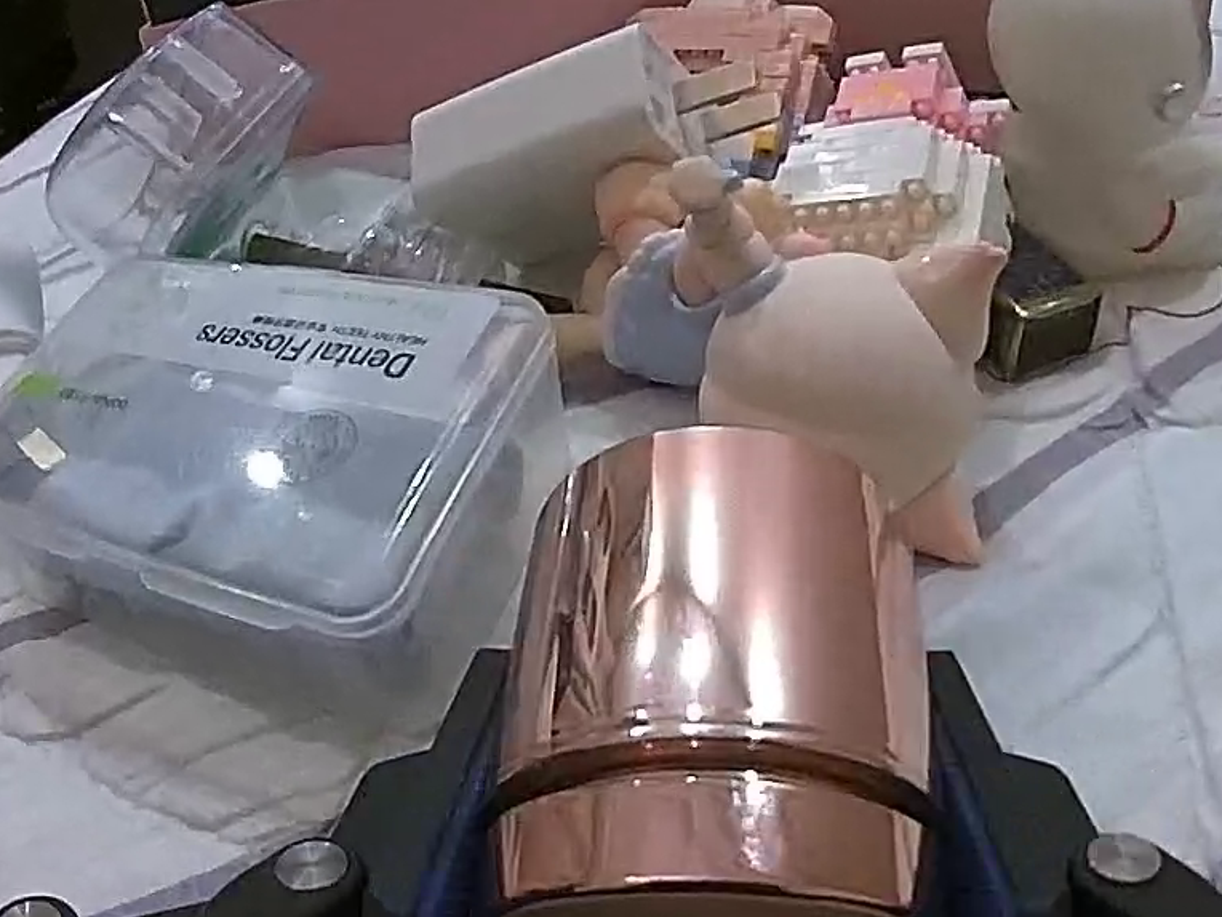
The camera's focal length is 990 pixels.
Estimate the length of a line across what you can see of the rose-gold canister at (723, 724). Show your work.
Real size ≈ 4.0 cm
Endpoints: (504, 724), (928, 724)
Size in pixels = 928 - 504 = 424 px
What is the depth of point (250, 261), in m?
0.18
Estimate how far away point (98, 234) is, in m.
0.16
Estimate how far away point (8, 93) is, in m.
1.44
